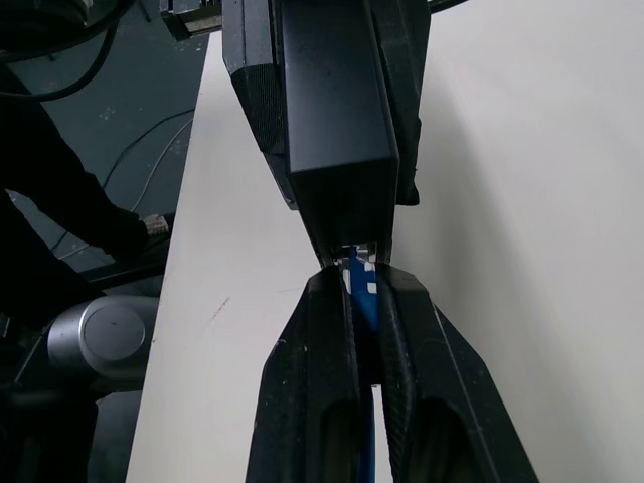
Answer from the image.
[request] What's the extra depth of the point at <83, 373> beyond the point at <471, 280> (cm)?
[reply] 15.6
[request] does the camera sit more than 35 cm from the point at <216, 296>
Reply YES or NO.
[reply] NO
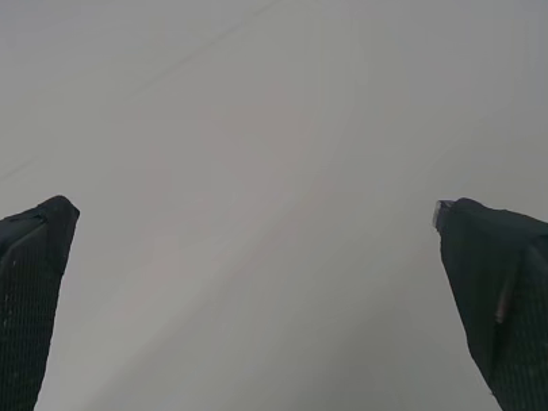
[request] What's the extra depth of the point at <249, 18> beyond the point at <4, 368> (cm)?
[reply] 29.0
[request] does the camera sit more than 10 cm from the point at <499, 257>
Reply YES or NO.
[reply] NO
